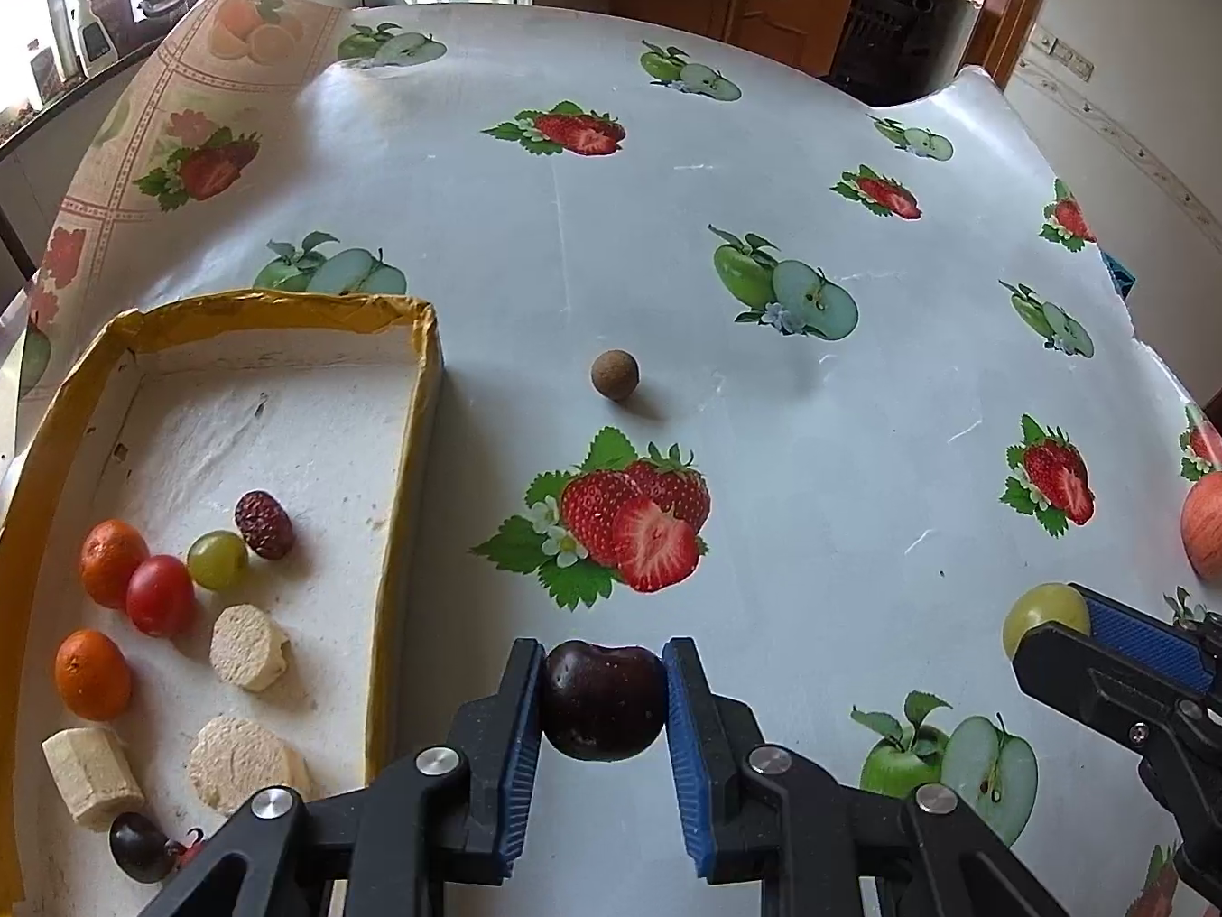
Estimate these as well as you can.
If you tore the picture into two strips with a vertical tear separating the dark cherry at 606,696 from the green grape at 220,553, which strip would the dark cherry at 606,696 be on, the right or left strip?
right
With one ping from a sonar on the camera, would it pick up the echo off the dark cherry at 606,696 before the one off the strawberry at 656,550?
yes
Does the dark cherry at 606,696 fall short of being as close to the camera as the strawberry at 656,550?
no
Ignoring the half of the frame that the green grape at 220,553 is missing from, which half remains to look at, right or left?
left
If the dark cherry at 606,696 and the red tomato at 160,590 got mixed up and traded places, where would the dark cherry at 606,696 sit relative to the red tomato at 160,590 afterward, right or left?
left
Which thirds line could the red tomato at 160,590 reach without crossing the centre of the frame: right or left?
left
